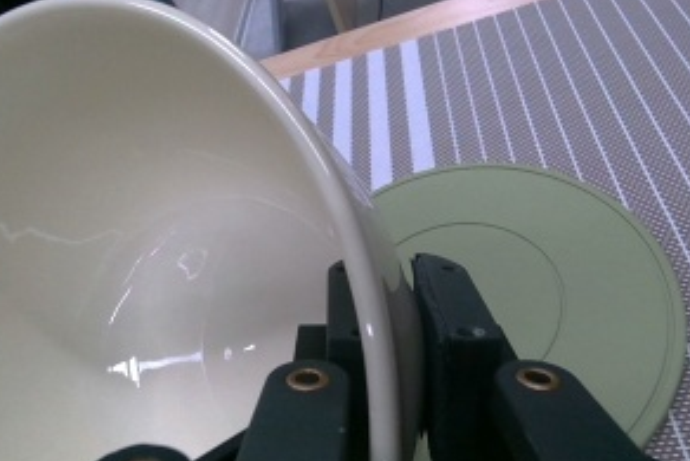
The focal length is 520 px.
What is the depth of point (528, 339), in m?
0.19
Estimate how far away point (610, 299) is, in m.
0.19
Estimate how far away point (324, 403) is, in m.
0.07
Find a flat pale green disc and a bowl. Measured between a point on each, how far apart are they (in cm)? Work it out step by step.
Flat pale green disc: pixel (561, 291), depth ≈ 19.6 cm
Bowl: pixel (88, 280), depth ≈ 18.1 cm
Difference across the image ≈ 17.3 cm
Depth difference = 19.6 − 18.1 = 1.5 cm
Straight-line distance = √(difference across the image² + depth difference²) = √(17.3² + 1.5²) = 17.4 cm
